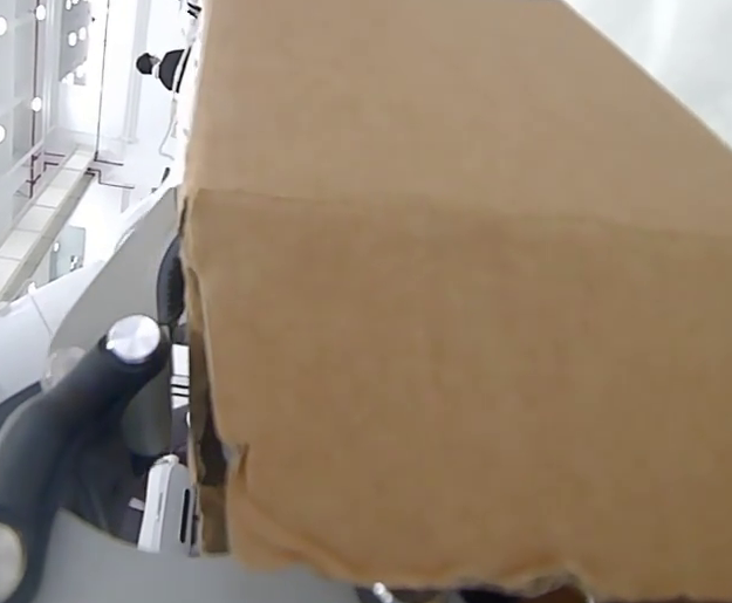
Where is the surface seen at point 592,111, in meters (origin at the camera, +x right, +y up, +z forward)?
(0.034, 0.029, 0.091)

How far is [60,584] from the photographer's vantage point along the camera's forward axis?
5.8 cm

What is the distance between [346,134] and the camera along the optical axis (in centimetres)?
7.4

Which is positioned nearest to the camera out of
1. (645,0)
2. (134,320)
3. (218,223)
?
(218,223)

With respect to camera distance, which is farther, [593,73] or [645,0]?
[645,0]

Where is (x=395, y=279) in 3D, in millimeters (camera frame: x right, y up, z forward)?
(3, 3, 65)

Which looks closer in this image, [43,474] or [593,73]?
[43,474]

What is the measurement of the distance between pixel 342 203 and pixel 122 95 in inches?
282.82

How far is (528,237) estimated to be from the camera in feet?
0.226

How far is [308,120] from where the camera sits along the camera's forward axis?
0.244 ft

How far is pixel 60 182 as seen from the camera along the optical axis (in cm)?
627.6

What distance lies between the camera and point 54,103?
6238 millimetres

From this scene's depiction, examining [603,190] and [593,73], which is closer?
[603,190]

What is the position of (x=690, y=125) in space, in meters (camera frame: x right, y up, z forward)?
(0.050, 0.027, 0.094)

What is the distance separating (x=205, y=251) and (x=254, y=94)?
30 millimetres

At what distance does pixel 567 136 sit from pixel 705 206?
1.9 centimetres

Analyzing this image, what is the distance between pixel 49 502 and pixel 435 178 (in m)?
0.060

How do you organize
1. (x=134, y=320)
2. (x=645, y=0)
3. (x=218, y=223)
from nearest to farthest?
(x=218, y=223)
(x=134, y=320)
(x=645, y=0)

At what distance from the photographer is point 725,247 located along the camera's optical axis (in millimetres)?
74

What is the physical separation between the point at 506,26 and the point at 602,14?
14.59 inches

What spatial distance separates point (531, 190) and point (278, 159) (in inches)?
1.24

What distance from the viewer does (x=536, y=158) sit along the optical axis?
7.9cm

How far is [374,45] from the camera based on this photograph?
9.4 centimetres
